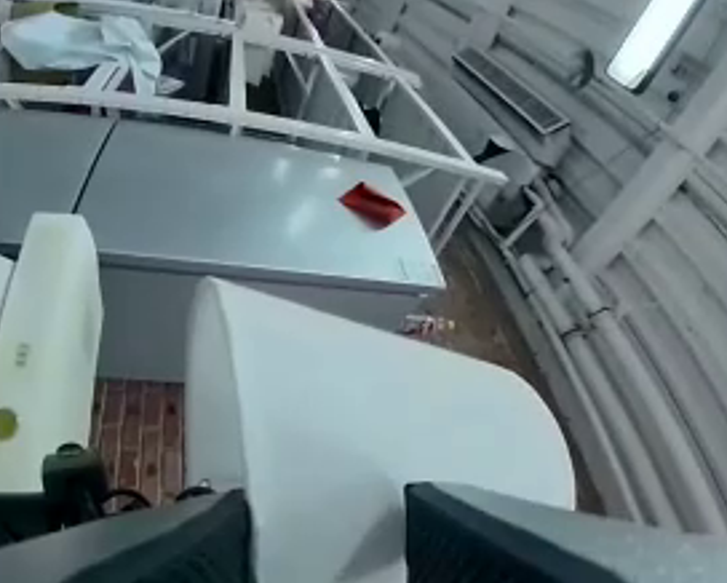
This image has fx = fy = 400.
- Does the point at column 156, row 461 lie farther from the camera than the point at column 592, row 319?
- nope
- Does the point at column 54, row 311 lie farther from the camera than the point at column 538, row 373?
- nope
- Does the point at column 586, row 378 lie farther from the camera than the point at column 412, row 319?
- yep
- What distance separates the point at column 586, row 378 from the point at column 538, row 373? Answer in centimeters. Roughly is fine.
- 30 cm
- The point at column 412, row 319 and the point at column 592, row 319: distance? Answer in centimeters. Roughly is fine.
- 99 cm
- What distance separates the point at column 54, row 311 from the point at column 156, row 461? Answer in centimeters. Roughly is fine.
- 88 cm
